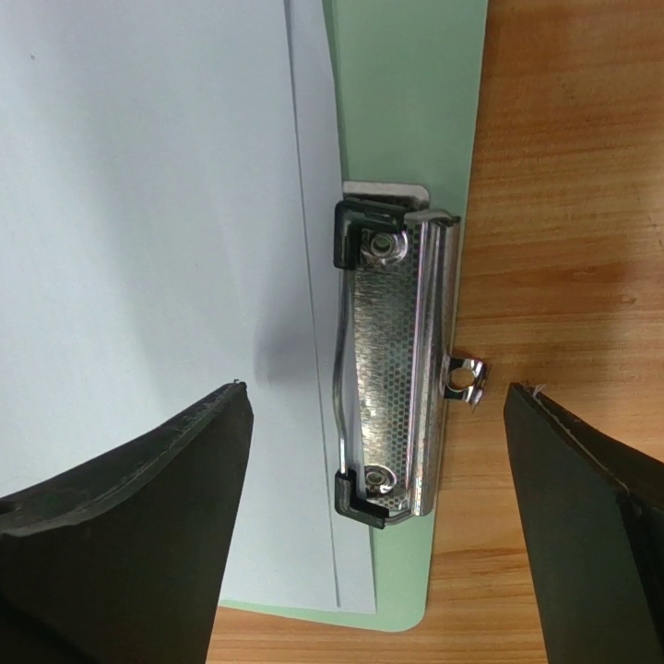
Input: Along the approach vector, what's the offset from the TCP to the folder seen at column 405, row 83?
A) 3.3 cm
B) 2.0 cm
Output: A
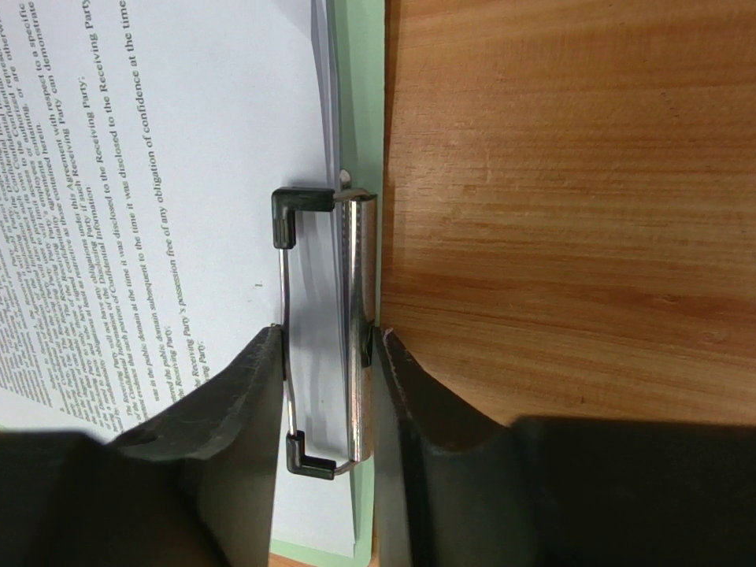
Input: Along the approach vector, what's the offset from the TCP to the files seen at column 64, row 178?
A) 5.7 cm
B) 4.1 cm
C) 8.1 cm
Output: C
